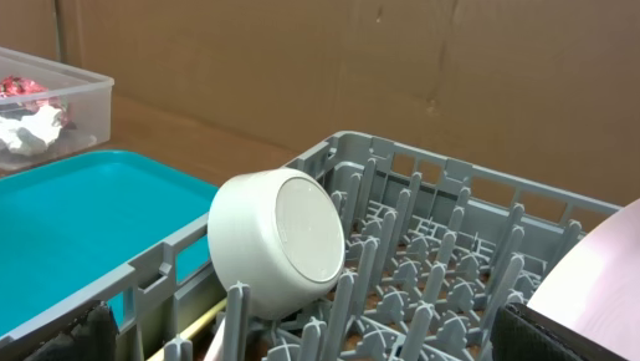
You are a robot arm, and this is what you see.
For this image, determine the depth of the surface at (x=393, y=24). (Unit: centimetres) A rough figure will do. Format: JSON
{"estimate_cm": 58}

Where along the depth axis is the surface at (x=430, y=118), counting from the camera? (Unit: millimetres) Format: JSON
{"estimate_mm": 596}

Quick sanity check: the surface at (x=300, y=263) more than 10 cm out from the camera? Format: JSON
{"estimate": true}

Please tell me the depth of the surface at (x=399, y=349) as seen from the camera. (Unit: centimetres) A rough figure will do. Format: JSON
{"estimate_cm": 32}

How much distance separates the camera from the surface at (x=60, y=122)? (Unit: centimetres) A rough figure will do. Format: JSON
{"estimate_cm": 53}

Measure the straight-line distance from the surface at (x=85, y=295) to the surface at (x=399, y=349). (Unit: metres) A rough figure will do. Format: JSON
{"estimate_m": 0.23}

